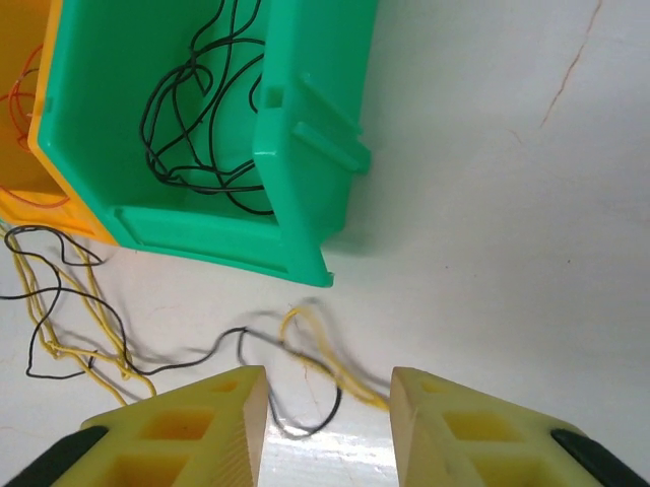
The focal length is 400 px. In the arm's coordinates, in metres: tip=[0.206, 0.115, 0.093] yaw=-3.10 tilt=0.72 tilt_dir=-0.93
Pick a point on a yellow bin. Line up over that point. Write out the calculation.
Yellow bin: at (37, 197)
Where the gripper would land: (415, 343)
Gap right in the image ≈ -0.200 m
Gap up in the image ≈ 0.073 m
Image right, in the arm's axes = (cos(yaw), sin(yaw)) = (cos(-3.10), sin(-3.10)) = (-0.999, -0.042)
Image up, in the arm's axes = (-sin(yaw), cos(yaw)) = (0.042, -0.999)
Move = gap right × image right + gap up × image up = -0.200 × (-0.999, -0.042) + 0.073 × (0.042, -0.999) = (0.203, -0.065) m
Target = tip + move = (0.206, 0.115) + (0.203, -0.065) = (0.409, 0.050) m
Distance to move = √(0.203² + (-0.065)²) = 0.213 m
Lined up already (within 0.02 m)? 0.213 ≥ 0.02, so no
